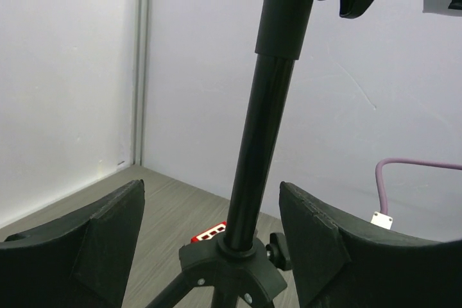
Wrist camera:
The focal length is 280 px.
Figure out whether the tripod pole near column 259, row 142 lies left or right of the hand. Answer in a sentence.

I'd say right.

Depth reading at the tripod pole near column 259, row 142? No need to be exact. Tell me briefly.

Maybe 15 centimetres.

